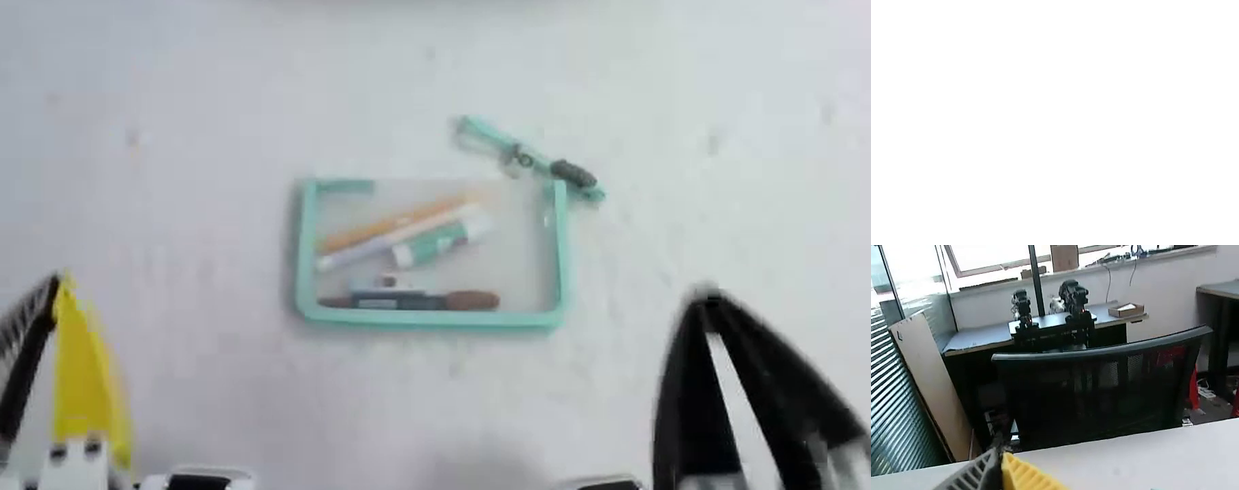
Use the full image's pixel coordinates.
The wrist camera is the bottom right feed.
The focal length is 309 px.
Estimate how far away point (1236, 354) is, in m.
2.185
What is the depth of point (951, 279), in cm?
216.6
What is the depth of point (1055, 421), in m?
0.812
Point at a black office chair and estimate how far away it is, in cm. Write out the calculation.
Pixel: (1101, 393)
Edges: (1008, 402), (1184, 379)
Size in the image = √((1184 - 1008)² + (402 - 379)²) = 177 px
Real size ≈ 42.9 cm
Distance from the camera = focal length × real size / size in the image = 309 × 42.9 / 177 = 74.9 cm
